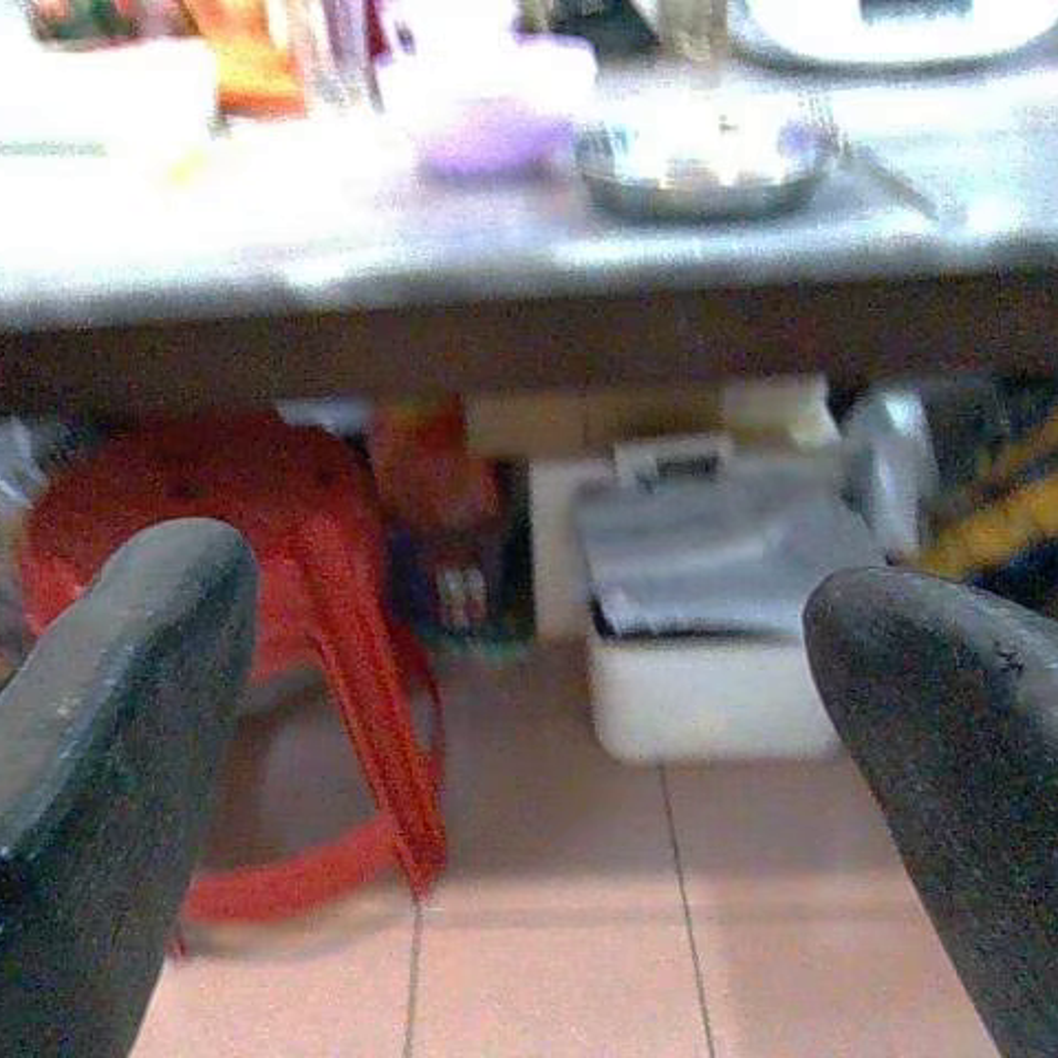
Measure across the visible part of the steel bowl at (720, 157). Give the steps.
True span ≈ 14.3 cm
Edge pixels: (578, 162), (836, 154)
Span in pixels = √((836 − 578)² + (162 − 154)²) = 258 px
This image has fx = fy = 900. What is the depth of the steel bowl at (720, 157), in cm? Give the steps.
Distance from the camera = focal length × true span ÷ span in pixels = 900 × 14.3 ÷ 258 = 49.9 cm
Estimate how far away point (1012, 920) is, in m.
0.070
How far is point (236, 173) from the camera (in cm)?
61.6
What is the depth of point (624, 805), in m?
0.993
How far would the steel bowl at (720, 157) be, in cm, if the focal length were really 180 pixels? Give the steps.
Distance from the camera = focal length × true span ÷ span in pixels = 180 × 14.3 ÷ 258 = 10.0 cm
